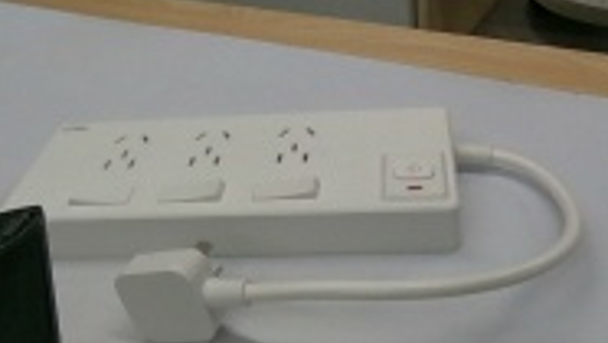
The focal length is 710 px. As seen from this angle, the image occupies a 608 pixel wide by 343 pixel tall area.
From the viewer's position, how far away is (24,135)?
1.464ft

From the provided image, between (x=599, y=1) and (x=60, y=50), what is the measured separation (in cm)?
157.4

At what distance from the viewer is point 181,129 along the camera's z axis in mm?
381

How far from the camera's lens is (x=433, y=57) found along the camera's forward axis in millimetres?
516

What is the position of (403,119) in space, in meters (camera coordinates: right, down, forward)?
(0.051, -0.027, 0.363)

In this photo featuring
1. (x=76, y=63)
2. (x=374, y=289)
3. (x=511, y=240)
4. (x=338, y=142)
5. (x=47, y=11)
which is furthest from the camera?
(x=47, y=11)

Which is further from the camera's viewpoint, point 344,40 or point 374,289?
point 344,40

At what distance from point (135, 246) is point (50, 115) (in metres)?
0.17

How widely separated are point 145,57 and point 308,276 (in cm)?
27.7

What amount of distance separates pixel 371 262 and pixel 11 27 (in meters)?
0.43

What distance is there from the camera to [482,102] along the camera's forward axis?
0.41m

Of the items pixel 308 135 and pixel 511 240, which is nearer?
pixel 511 240

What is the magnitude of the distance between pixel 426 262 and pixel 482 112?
13.0cm

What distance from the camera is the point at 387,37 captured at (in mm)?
554

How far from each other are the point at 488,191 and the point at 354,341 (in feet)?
0.37

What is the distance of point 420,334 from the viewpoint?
0.28m

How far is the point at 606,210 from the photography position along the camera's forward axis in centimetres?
32.3

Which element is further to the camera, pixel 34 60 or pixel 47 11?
pixel 47 11

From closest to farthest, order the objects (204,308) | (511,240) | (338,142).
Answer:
(204,308) → (511,240) → (338,142)

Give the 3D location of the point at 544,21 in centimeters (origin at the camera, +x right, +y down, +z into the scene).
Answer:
(65.6, -41.0, 192.2)

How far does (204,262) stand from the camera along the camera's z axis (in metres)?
0.27

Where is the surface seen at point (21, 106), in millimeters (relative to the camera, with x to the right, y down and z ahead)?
(-189, -44, 481)

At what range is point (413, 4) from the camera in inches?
64.33
